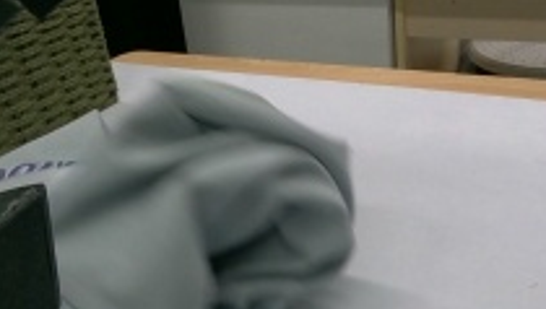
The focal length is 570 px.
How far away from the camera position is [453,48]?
1859 mm

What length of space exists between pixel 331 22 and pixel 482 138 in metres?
1.32

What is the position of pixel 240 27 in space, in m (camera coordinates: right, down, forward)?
(-0.103, -0.407, 1.819)

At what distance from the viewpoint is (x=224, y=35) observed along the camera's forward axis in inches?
73.35

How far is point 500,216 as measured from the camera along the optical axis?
31.1cm

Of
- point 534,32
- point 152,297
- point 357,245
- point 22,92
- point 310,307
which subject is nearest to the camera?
point 152,297

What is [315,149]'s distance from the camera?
0.823ft

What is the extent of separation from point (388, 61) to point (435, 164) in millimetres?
1308

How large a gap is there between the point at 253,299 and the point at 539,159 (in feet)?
0.70

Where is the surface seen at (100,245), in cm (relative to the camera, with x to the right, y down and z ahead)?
(-6.4, 3.4, 20.8)

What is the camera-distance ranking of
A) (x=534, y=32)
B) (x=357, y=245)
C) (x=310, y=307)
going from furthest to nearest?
(x=534, y=32), (x=357, y=245), (x=310, y=307)

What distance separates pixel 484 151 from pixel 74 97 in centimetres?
35.7

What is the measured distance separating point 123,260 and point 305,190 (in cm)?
8.2

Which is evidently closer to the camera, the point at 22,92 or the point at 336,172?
the point at 336,172

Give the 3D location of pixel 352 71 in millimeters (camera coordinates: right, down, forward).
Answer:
(79, -82, 563)

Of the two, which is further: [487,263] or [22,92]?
[22,92]

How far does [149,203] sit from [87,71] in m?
0.34

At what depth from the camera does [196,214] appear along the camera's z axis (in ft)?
0.76

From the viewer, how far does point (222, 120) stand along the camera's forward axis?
9.79 inches

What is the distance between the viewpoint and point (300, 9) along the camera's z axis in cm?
168.7

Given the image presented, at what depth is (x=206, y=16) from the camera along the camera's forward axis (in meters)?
1.87

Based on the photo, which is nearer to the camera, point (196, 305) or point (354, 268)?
point (196, 305)

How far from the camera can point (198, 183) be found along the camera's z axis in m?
0.23
